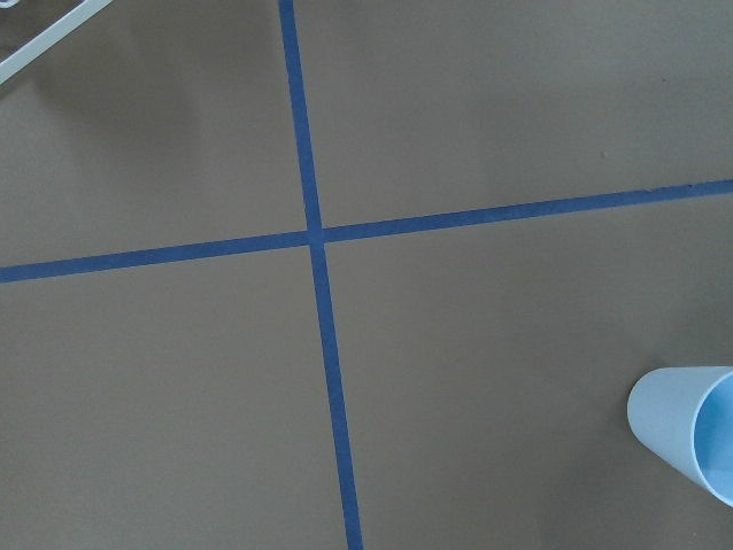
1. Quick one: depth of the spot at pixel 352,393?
358 mm
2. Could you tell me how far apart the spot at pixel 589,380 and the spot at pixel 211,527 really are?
272 mm
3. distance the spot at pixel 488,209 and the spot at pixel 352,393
156 mm
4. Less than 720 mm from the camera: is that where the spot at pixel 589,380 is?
Yep
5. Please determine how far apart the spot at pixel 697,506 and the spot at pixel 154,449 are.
373 mm
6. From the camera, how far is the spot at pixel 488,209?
367 mm
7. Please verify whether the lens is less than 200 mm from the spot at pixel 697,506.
Nope
